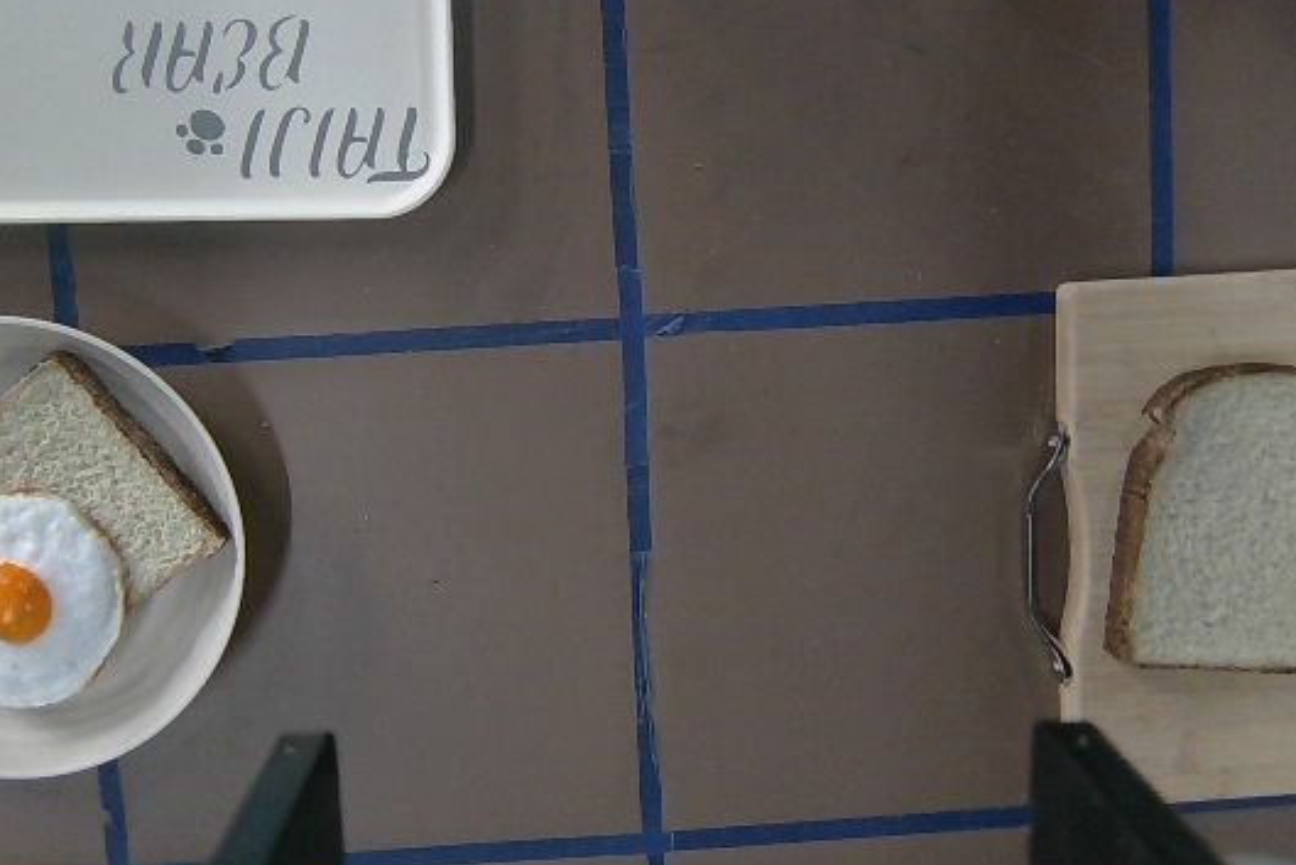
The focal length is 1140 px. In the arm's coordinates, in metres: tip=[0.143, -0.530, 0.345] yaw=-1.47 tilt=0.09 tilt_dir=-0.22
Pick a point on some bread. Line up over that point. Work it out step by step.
Bread: at (1250, 479)
Going straight down, the gripper lands at: (601, 456)
Gap right in the image ≈ 0.278 m
Gap up in the image ≈ -0.014 m
Image right, in the arm's axes = (cos(yaw), sin(yaw)) = (cos(-1.47), sin(-1.47)) = (0.101, -0.995)
Image up, in the arm's axes = (-sin(yaw), cos(yaw)) = (0.995, 0.101)
Move = gap right · image right + gap up · image up = 0.278 · (0.101, -0.995) + (-0.014) · (0.995, 0.101) = (0.014, -0.278) m
Goal = tip + move = (0.143, -0.530) + (0.014, -0.278) = (0.157, -0.808) m
Distance to move = √(0.014² + (-0.278)²) = 0.278 m
Already lined up (within 0.02 m)? 0.278 ≥ 0.02, so no
